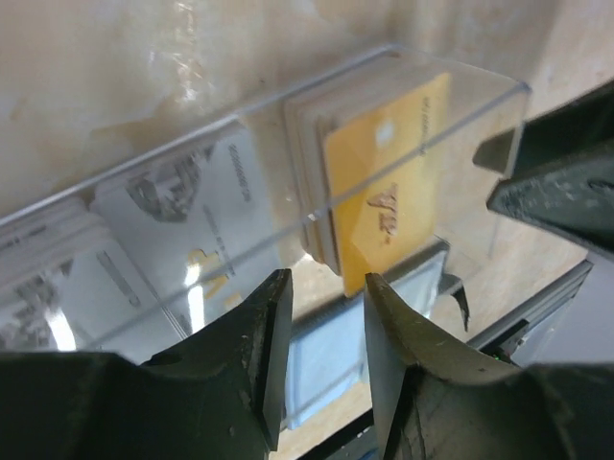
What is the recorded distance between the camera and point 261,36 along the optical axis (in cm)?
13.9

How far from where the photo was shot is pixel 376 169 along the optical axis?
0.518 feet

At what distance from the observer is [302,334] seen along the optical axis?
0.24 meters

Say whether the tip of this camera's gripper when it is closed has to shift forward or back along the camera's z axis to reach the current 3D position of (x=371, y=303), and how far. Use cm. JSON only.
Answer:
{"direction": "back", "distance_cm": 2.8}

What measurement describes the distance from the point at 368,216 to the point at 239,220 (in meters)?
0.05

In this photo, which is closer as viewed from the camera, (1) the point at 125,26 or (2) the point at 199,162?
(1) the point at 125,26

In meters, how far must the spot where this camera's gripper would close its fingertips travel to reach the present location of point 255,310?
0.05

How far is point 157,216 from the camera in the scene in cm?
14.1

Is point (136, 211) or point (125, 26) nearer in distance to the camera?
point (125, 26)

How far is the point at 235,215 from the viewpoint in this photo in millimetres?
162

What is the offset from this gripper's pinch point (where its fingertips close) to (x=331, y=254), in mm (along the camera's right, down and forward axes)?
(4, -9, 28)

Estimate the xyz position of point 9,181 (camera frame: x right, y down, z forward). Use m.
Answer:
(-0.083, -0.014, 0.118)

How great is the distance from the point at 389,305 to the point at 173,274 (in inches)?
3.39

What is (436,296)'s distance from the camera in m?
0.34

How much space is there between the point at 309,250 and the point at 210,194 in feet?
0.20

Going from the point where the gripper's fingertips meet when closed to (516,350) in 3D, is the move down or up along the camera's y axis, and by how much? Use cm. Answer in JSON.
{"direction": "down", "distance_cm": 17.5}

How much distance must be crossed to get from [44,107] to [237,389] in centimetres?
9.7

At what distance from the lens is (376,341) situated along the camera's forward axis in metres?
0.11

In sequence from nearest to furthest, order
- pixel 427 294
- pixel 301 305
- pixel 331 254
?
pixel 331 254, pixel 301 305, pixel 427 294

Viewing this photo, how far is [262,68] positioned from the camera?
145 mm

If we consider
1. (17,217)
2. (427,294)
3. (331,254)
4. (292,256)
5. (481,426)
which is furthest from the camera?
(427,294)

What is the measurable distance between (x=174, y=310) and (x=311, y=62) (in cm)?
11.0

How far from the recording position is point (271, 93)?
15.3cm

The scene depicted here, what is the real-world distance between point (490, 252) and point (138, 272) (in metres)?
0.32

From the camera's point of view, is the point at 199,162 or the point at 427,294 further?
the point at 427,294

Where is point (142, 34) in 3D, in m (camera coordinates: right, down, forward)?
(-0.046, -0.055, 0.118)

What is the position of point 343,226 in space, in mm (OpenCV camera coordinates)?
(15, -1, 164)
